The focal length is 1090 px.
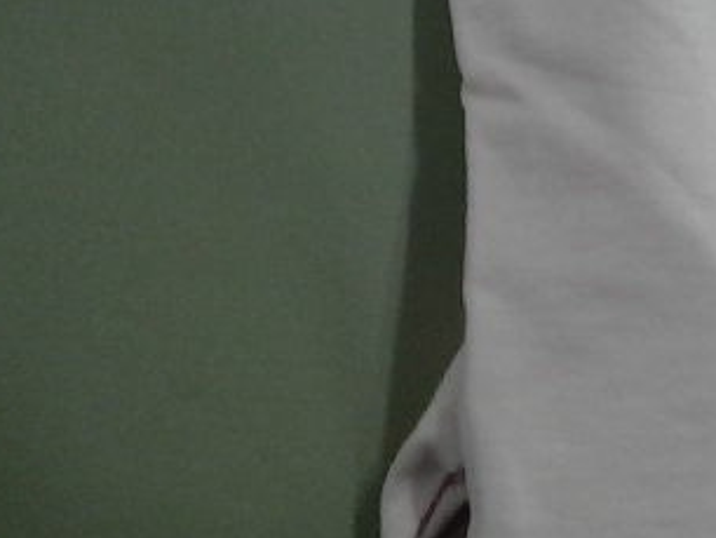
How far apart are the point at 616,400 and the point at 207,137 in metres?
0.08

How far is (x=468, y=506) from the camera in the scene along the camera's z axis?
0.552ft

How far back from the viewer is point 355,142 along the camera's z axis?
0.18 meters

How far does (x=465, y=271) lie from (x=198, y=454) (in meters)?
0.05

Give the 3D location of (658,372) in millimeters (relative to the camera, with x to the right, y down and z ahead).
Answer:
(46, 16, 165)

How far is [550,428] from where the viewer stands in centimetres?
16.2

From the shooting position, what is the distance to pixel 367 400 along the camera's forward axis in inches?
6.88

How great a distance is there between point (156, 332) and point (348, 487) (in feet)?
0.13

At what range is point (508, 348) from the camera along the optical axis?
6.46 inches

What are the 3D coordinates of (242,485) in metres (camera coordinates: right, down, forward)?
(-0.018, 0.033, 0.171)

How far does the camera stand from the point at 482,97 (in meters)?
0.18

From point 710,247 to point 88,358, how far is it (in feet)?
0.32

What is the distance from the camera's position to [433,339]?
0.583ft

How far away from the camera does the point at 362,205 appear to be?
0.18 m

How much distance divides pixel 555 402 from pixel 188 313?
0.06 meters

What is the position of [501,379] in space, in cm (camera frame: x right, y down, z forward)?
(2.1, 1.7, 16.2)

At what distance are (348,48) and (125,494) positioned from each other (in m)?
0.08

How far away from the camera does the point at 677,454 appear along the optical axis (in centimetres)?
16.3
